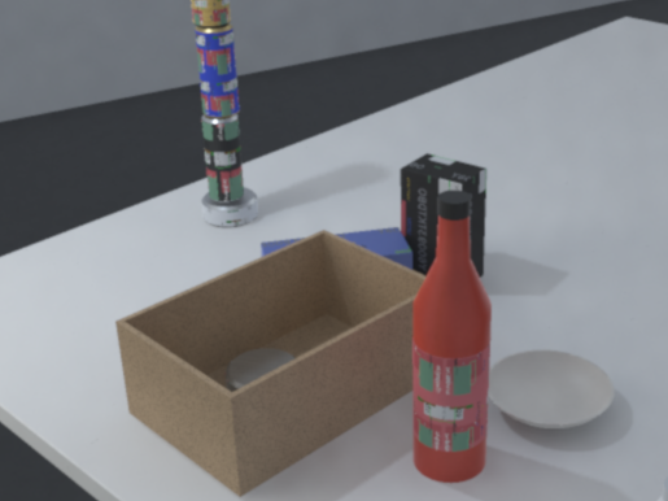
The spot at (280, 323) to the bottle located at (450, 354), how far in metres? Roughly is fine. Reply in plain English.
0.4 metres or so.
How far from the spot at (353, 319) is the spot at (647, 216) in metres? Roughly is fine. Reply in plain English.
Straight line: 0.5 metres.
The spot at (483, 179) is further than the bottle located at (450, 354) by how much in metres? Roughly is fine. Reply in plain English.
0.4 metres behind.
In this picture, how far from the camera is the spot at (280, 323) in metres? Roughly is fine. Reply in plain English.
1.3 metres or so.
